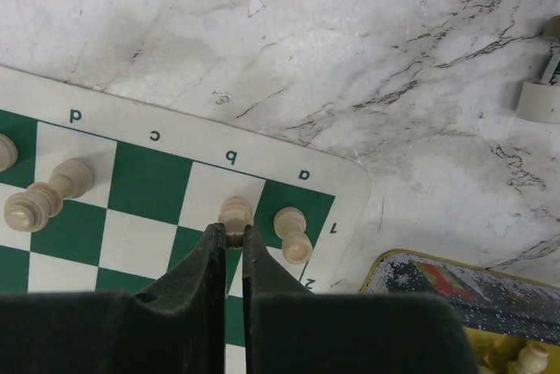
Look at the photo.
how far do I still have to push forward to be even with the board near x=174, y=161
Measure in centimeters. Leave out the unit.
3.5
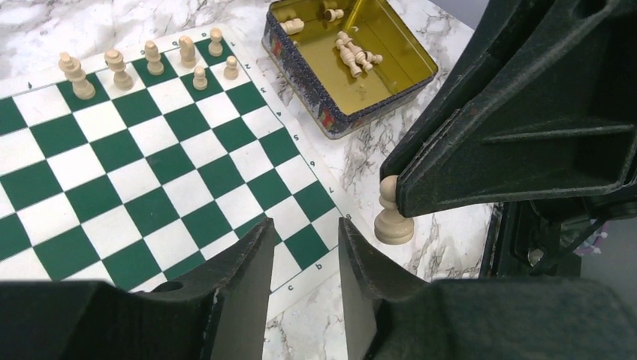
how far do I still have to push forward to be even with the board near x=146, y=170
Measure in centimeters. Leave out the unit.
13.8
